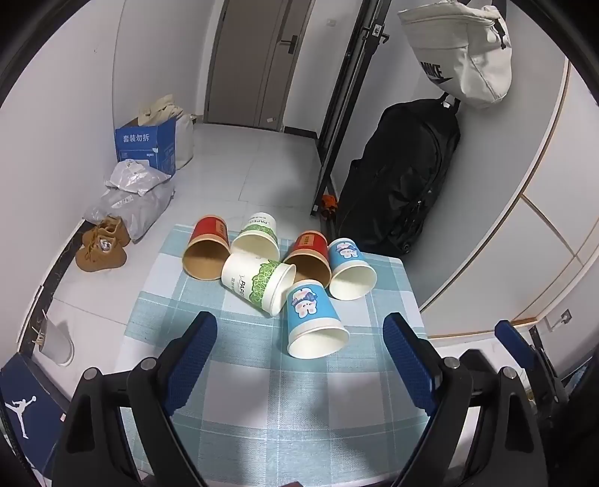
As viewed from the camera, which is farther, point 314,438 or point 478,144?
point 478,144

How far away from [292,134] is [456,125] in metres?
1.658

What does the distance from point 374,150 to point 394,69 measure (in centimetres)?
40.0

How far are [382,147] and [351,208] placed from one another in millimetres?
159

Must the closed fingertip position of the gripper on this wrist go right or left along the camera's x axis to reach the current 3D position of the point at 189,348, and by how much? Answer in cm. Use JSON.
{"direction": "left", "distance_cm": 4.3}

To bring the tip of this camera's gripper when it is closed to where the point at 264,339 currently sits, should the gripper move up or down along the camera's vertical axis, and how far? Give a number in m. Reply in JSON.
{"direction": "down", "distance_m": 0.046}

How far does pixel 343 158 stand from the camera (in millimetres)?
935

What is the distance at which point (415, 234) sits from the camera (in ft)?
1.338

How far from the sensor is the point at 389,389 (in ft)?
0.624

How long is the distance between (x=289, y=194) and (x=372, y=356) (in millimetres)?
940

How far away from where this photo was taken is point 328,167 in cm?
83.8

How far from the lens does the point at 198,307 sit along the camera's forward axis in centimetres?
21.2

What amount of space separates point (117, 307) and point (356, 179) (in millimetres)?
700

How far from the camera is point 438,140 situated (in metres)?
0.292

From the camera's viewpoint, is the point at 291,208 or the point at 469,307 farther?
the point at 291,208

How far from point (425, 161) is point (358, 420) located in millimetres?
373

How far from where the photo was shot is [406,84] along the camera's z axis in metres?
0.460

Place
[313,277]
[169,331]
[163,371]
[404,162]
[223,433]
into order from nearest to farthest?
[163,371] → [223,433] → [169,331] → [313,277] → [404,162]

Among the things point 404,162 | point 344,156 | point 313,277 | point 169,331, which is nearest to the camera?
point 169,331

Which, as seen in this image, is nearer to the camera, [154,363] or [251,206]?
[154,363]

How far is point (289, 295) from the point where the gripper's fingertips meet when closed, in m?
0.084

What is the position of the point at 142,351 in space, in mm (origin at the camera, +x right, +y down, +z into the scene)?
(-142, 88, 161)

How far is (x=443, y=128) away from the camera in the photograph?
0.289 m

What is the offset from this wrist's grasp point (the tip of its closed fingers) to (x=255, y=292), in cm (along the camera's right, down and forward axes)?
(-3.9, 0.0, 7.3)

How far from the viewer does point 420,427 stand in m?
0.159

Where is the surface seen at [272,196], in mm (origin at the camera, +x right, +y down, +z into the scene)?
(-118, -261, 1013)

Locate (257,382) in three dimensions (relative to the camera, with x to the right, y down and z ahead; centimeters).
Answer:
(-3.6, 11.1, 17.6)
